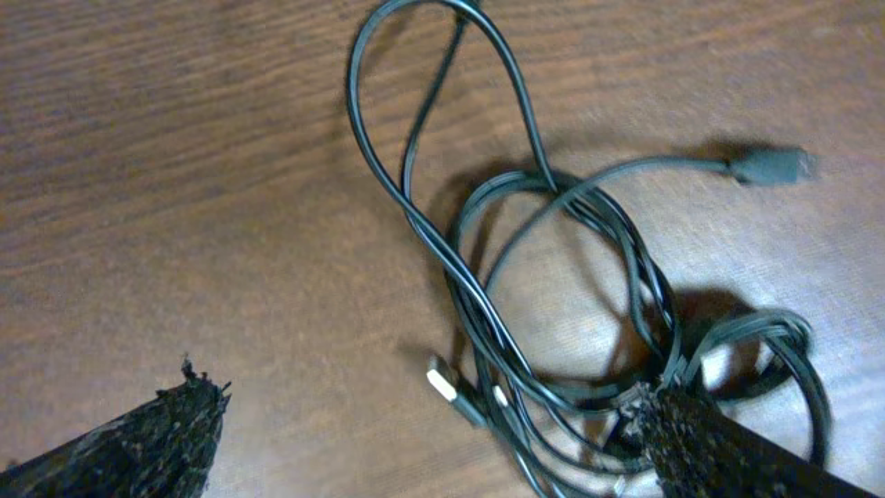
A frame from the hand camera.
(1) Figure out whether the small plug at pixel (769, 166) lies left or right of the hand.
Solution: right
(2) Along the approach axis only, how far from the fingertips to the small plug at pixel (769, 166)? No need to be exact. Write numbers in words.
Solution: four inches
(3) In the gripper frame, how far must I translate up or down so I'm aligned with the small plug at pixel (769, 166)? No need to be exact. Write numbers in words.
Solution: up one inch
